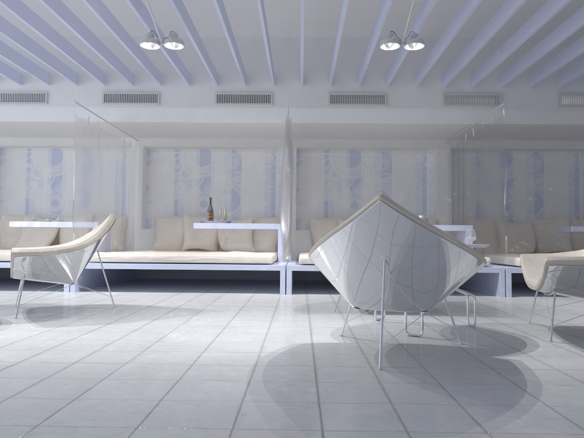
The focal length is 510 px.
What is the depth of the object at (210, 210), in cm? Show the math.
Endpoints: (210, 197), (210, 220)
Physical span ≈ 28.5 cm
Span in the image = 220 − 197 = 23 px
Distance = focal length × physical span ÷ span in the image = 510 × 28.5 ÷ 23 = 632.0 cm
